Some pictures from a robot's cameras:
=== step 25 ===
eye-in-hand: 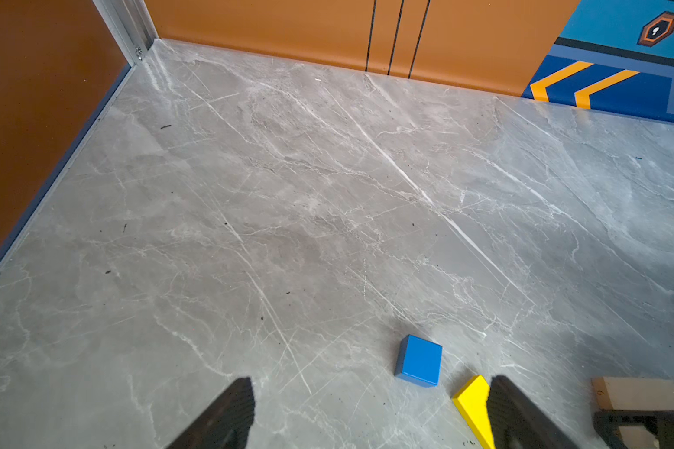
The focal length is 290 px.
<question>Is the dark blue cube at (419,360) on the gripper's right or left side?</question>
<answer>Right.</answer>
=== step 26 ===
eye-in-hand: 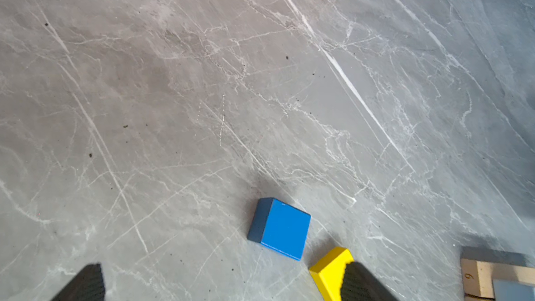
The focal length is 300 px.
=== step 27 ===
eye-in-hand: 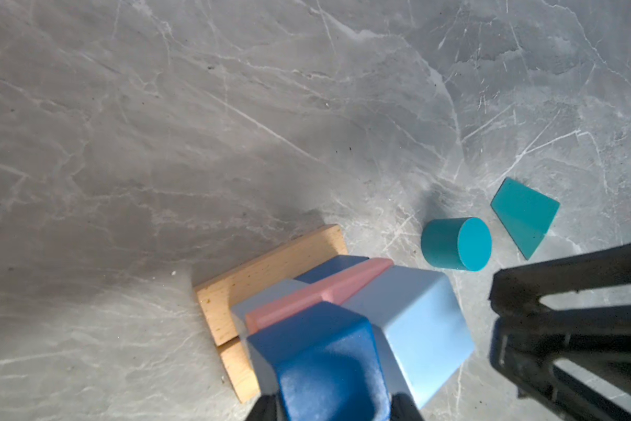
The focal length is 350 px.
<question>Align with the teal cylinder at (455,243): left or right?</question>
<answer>Right.</answer>
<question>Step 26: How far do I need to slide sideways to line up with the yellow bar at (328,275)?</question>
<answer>7.6 cm right.</answer>
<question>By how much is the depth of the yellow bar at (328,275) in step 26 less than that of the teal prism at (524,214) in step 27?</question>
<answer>3.8 cm.</answer>
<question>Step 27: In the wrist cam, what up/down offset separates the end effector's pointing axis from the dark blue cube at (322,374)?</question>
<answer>1.1 cm up.</answer>
